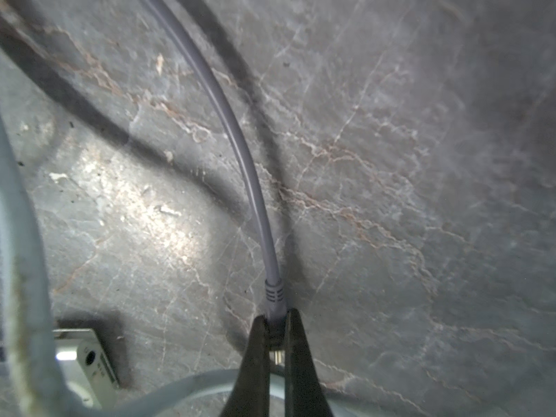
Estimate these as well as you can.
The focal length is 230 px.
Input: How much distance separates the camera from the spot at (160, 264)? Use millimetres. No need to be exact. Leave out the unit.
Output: 100
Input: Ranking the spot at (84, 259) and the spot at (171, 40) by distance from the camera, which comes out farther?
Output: spot at (84, 259)
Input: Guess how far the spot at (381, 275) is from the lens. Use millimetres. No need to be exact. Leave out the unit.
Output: 98
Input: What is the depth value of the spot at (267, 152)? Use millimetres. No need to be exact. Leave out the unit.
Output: 86
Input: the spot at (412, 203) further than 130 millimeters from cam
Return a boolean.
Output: false
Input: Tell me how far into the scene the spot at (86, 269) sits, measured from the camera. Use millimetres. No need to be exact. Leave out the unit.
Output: 101
